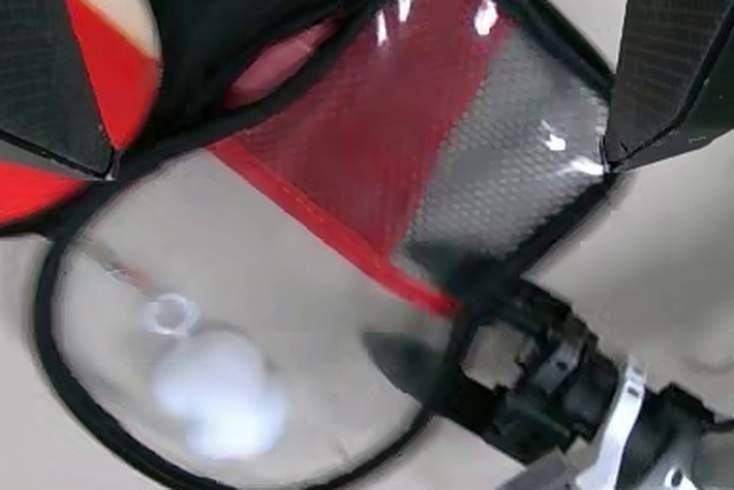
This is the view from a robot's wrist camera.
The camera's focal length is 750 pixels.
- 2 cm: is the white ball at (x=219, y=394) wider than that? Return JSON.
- {"value": true}
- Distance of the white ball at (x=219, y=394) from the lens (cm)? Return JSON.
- {"value_cm": 35.5}
